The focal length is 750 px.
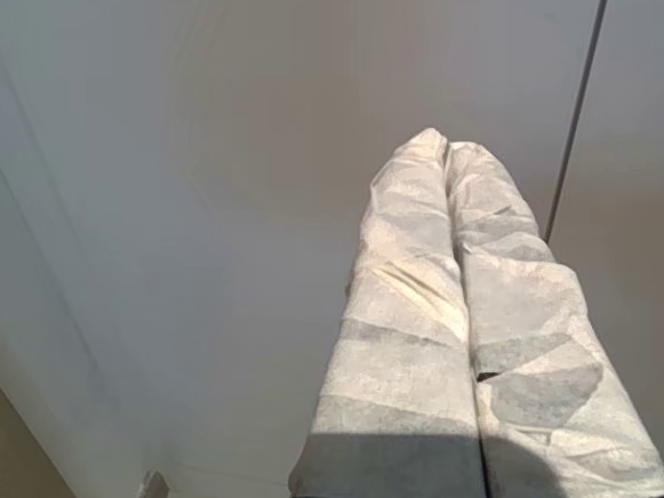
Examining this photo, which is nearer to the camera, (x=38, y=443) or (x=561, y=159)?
(x=561, y=159)

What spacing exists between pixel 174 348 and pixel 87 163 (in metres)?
0.343

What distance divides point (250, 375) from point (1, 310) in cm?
32.8

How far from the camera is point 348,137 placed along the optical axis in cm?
66.5

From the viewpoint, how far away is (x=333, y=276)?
824 millimetres

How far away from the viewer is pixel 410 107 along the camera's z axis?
2.033 ft

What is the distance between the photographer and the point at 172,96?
2.271 ft

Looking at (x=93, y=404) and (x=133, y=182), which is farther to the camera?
(x=93, y=404)

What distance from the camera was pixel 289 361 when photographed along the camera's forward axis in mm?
994

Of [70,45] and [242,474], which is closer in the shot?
[70,45]

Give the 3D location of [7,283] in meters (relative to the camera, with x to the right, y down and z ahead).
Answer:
(-0.390, 0.041, 0.929)

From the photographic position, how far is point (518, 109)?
58.9 centimetres

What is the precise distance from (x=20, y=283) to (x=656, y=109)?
76.1 cm

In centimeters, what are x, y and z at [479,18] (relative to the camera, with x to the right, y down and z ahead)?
(11.0, -17.1, 53.9)

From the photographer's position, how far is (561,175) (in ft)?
2.065

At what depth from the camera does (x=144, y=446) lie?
4.473ft

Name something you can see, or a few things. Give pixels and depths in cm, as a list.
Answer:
- beige cabinet doors (333,14): 57.3 cm

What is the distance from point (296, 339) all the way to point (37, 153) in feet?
1.217
